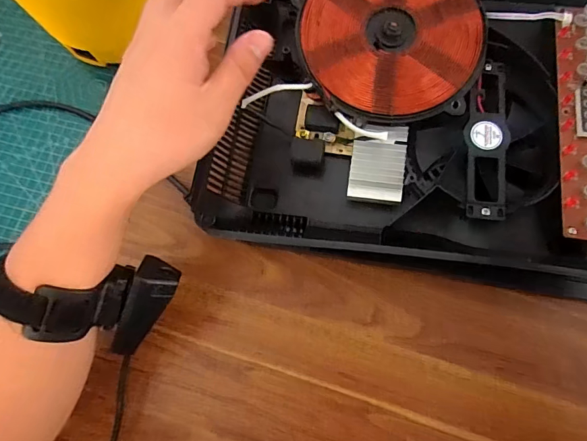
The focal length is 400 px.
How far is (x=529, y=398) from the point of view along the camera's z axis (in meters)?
0.31

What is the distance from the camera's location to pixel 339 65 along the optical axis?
0.34 m

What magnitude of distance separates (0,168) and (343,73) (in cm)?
35.4

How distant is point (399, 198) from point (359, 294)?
92 millimetres

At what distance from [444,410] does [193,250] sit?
0.838ft

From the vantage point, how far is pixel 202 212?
323 mm

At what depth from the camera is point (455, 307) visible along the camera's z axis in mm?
337

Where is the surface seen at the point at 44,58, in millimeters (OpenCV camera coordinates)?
(-268, -176, 464)

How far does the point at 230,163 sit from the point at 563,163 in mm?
271

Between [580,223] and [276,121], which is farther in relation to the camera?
[276,121]

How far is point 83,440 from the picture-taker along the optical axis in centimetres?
35.0

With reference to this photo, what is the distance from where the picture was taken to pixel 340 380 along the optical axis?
1.100 ft

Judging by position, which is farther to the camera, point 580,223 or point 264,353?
point 264,353

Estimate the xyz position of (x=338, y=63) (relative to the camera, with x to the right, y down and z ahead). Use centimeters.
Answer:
(3.9, -13.3, 33.9)

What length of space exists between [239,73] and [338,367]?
0.791 ft

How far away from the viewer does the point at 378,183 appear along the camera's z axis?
0.33 meters

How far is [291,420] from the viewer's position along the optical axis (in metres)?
0.33

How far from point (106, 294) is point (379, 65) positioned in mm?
272

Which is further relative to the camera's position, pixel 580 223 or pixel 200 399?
pixel 200 399

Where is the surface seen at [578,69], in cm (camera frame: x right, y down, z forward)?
(24.1, -12.8, 32.0)

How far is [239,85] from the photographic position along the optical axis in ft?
0.87
